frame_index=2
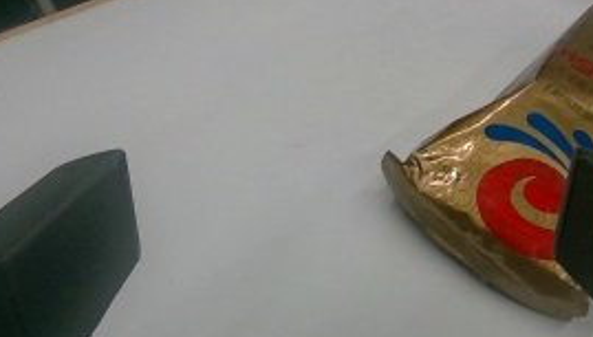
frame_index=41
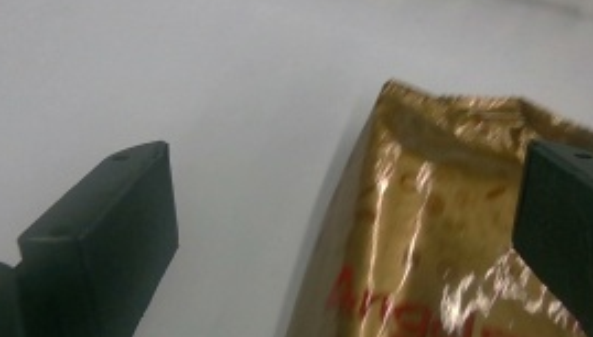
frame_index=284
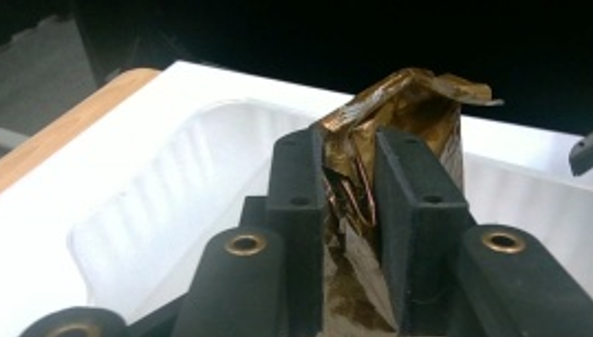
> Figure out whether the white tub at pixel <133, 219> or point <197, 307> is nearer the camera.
point <197, 307>
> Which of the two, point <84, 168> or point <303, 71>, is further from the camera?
point <303, 71>
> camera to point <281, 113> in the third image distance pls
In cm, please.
28.2
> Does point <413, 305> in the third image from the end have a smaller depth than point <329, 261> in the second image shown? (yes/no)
No.
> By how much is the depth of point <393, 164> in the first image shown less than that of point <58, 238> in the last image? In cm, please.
14.2
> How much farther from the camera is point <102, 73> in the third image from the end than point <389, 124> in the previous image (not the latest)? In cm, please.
17.4
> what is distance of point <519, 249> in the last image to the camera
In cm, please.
7.1
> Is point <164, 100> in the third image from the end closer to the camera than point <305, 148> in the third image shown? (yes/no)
No.
